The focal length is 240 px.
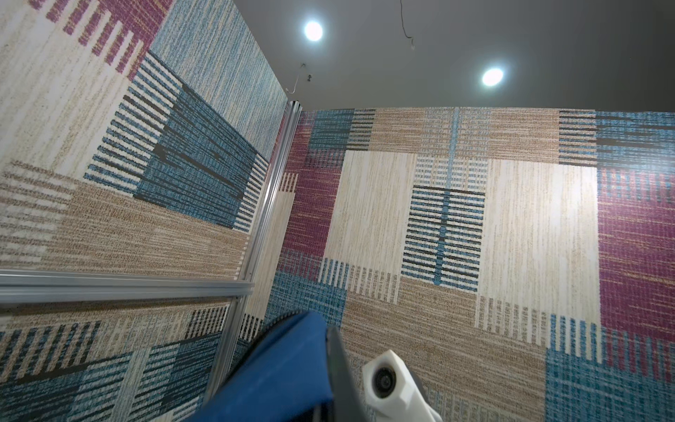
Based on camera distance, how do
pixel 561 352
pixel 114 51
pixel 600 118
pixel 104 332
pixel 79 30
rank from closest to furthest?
1. pixel 79 30
2. pixel 114 51
3. pixel 104 332
4. pixel 561 352
5. pixel 600 118

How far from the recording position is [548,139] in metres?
0.543

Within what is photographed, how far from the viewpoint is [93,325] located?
0.382m

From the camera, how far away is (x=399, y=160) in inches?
25.23

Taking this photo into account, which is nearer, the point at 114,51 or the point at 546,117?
the point at 114,51

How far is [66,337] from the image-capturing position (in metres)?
0.353

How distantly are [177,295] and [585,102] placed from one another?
110.63 inches

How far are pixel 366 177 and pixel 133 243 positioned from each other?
532 millimetres

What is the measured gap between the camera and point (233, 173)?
60.4 centimetres

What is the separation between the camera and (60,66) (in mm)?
297

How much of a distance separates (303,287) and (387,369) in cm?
47.2

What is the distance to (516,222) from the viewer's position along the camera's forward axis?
518mm

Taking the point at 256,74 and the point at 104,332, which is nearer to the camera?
the point at 104,332

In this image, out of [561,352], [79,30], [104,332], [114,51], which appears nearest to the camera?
[79,30]

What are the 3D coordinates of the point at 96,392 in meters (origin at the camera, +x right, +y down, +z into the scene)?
(-0.383, 0.298, 0.397)

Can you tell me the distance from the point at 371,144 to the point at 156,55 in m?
0.511

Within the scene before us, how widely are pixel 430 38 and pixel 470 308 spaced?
1786 millimetres

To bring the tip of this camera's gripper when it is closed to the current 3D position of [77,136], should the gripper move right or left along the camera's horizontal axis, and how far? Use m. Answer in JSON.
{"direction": "left", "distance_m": 0.337}

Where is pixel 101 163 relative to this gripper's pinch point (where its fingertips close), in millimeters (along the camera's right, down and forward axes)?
(-331, -108, 259)

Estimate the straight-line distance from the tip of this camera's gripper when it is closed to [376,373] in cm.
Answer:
13.0

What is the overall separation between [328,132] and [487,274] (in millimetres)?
547

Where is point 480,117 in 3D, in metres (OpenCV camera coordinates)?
(0.399, -0.207, 0.601)

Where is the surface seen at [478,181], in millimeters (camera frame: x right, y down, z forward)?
(368, -51, 563)

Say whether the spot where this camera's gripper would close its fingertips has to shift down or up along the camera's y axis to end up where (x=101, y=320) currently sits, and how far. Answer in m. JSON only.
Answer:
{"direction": "down", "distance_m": 0.130}

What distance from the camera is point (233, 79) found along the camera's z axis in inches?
21.82

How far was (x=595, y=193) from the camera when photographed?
49.1 centimetres

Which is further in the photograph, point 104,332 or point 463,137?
point 463,137
